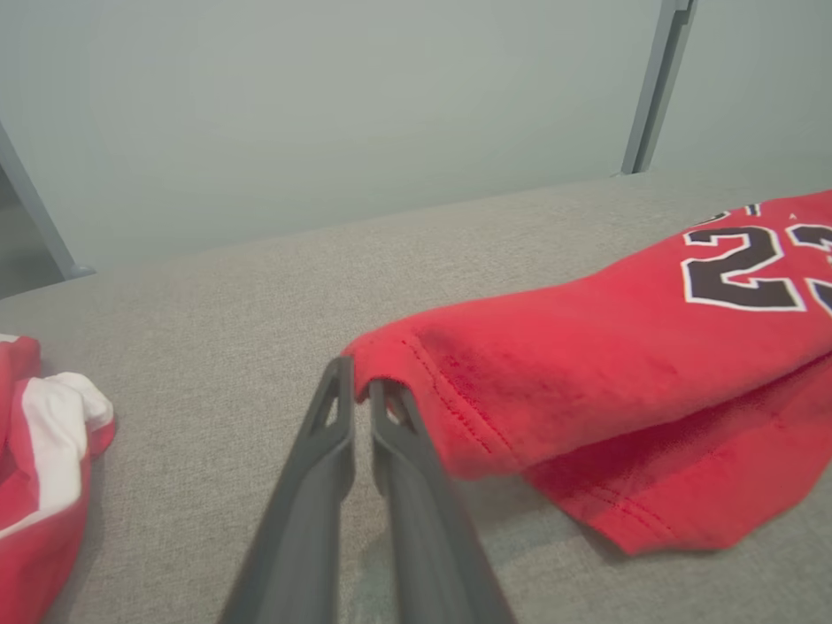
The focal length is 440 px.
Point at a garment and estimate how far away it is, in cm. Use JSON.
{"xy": [665, 383], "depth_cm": 13.8}
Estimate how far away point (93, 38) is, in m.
0.504
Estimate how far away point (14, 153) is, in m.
0.562
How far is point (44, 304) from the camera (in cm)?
36.2
